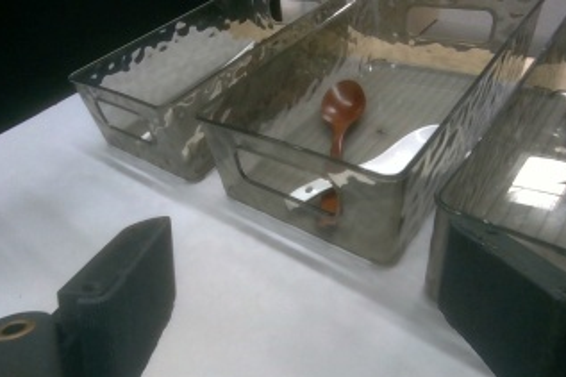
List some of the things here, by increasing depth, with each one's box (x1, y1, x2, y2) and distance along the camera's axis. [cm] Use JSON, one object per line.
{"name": "white spoon", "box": [286, 125, 437, 209], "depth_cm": 29.3}
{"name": "brown wooden spoon", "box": [320, 80, 366, 225], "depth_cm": 35.1}
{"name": "clear gray plastic bin", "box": [198, 0, 541, 264], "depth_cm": 39.6}
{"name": "clear gray plastic bin", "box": [70, 0, 307, 182], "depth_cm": 43.9}

